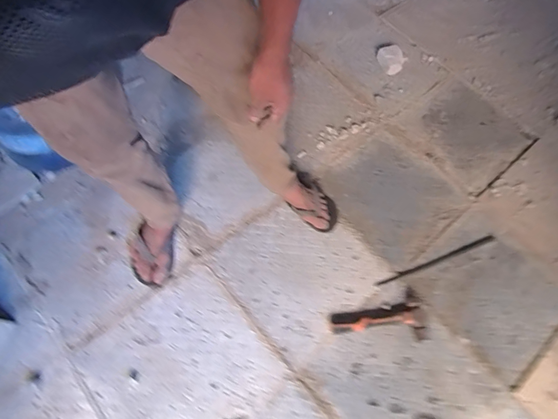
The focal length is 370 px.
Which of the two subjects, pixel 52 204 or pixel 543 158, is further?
pixel 543 158

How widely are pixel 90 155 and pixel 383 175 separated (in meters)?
0.867

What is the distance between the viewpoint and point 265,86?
0.571 metres

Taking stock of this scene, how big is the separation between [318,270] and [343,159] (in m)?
0.388

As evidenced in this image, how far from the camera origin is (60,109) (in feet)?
1.791

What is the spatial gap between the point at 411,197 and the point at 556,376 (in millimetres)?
586

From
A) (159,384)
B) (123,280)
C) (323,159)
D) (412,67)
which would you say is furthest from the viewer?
(412,67)

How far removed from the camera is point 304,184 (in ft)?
3.598

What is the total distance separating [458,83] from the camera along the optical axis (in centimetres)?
138.1

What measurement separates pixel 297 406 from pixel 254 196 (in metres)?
0.573

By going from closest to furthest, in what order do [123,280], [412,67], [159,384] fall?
[159,384] < [123,280] < [412,67]

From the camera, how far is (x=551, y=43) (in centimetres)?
151.6

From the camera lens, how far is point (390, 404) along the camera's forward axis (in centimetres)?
89.6

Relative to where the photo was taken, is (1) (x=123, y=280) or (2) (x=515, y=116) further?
(2) (x=515, y=116)

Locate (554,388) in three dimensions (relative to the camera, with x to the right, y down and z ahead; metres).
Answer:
(0.693, 0.450, 0.929)

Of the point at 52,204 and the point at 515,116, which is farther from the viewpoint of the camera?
the point at 515,116

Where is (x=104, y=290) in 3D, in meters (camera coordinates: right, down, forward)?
(-0.456, 0.212, 0.966)

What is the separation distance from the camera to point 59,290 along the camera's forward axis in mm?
951

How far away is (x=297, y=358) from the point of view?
3.049 feet

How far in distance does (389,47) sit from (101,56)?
1.331 m

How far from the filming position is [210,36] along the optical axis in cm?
55.2

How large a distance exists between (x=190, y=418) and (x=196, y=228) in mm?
479

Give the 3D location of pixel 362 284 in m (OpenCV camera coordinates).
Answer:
(0.232, 0.208, 1.024)
